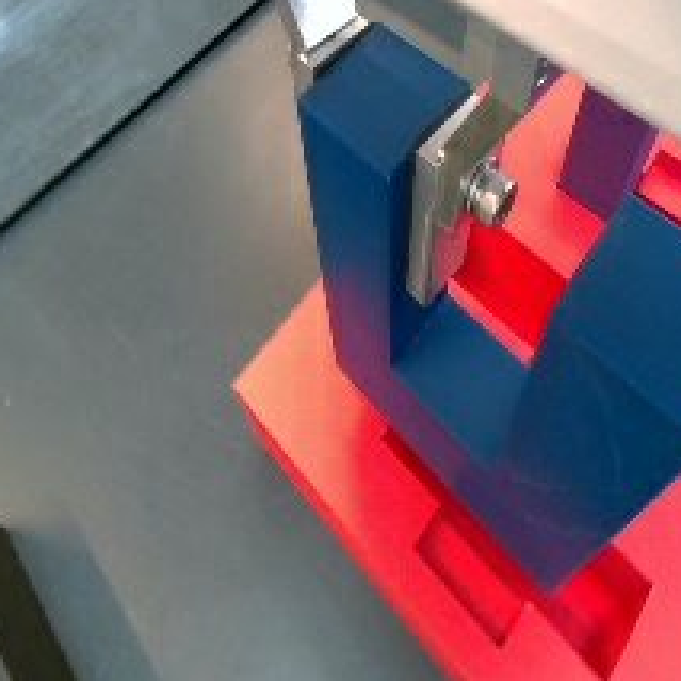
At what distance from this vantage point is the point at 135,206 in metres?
0.34

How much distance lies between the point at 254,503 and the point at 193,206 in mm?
163

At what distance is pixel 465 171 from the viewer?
108 mm

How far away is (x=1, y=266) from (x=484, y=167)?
0.34m

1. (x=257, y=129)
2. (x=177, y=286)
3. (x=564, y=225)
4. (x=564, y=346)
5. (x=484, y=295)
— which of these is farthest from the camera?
(x=257, y=129)

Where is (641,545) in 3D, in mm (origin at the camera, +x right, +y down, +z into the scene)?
(112, 57, 182)

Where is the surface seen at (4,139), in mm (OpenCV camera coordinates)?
(-230, -104, 345)

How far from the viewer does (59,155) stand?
358 millimetres

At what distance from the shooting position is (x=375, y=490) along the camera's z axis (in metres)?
0.20

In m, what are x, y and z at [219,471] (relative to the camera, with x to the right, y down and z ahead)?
(-0.064, 0.052, 0.268)

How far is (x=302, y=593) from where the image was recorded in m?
0.24

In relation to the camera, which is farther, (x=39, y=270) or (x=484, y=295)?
(x=39, y=270)

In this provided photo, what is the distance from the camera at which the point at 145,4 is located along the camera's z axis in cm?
37.5

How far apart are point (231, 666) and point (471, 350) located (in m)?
0.16

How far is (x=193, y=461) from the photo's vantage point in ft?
0.89

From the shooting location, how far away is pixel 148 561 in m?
0.26

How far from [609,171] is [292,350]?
15.7 cm

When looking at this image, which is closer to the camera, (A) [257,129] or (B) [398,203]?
(B) [398,203]

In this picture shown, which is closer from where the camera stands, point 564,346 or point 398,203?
point 564,346

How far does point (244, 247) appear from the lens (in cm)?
32.2

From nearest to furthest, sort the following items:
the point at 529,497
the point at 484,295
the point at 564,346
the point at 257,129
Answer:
the point at 564,346 < the point at 529,497 < the point at 484,295 < the point at 257,129

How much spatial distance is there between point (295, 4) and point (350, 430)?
0.13 metres

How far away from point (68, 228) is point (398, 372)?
279 mm
